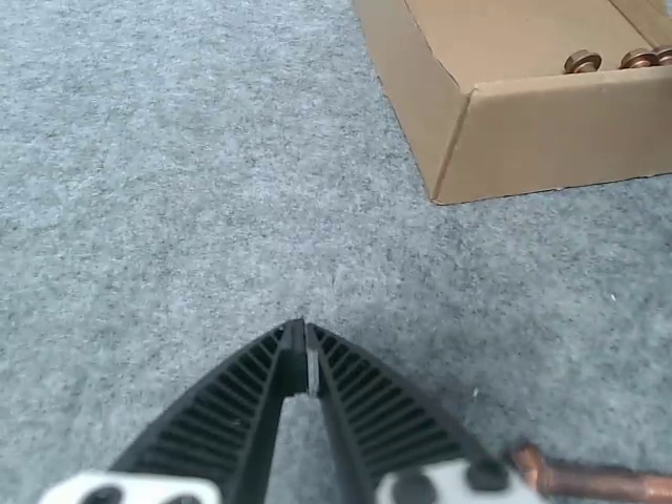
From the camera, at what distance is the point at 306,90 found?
27.3 centimetres

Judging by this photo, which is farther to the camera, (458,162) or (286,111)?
(286,111)

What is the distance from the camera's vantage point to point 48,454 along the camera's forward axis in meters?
0.164

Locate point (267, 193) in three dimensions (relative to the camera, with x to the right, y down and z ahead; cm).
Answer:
(-3.3, -2.8, 23.1)

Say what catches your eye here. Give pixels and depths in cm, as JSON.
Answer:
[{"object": "box", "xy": [545, 137], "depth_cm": 20.5}]

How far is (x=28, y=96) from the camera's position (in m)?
0.259

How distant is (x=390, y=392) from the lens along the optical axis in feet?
0.318

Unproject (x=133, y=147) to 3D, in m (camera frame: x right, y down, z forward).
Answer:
(-0.102, -0.053, 0.242)

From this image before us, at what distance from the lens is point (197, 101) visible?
0.263 meters

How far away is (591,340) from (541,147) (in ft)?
0.280

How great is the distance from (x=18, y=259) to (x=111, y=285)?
0.143 feet

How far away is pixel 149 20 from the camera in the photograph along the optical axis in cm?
30.2

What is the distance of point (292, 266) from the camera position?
8.23 inches

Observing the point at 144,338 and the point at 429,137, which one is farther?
the point at 429,137

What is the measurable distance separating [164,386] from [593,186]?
22.4 centimetres

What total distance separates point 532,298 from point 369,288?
7.1 cm

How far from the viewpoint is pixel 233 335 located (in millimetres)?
191
